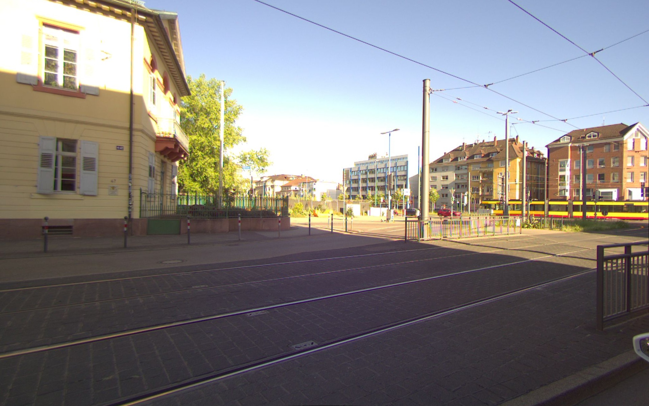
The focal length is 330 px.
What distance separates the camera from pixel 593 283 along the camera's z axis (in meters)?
6.24

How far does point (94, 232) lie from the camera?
13178mm

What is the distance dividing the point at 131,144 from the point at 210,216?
432 centimetres

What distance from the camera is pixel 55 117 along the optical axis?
40.8 feet

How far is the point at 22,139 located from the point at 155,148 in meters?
5.18

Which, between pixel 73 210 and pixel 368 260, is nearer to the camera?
pixel 368 260

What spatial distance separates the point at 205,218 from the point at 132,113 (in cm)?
516

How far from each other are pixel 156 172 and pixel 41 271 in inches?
442

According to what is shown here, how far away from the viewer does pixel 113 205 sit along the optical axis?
532 inches

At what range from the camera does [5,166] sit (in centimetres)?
1178

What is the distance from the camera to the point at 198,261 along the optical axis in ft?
25.8

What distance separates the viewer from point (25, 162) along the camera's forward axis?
12049mm

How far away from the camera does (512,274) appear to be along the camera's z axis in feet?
22.7

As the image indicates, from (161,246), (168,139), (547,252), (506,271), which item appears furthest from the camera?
(168,139)

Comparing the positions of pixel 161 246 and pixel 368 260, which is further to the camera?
pixel 161 246

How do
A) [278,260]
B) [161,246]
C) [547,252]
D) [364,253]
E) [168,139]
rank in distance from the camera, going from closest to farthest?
1. [278,260]
2. [364,253]
3. [547,252]
4. [161,246]
5. [168,139]

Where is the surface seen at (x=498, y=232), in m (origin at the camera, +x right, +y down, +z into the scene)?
(8.61, 1.31, 16.76)

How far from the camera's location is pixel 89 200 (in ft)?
43.0

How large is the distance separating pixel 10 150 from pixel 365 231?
1475cm

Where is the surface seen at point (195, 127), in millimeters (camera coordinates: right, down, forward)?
(-20756, -11804, 52597)

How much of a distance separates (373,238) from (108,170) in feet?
36.5

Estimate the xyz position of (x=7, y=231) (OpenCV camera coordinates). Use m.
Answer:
(-11.36, 0.91, 11.83)

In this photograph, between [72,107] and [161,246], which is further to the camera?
[72,107]
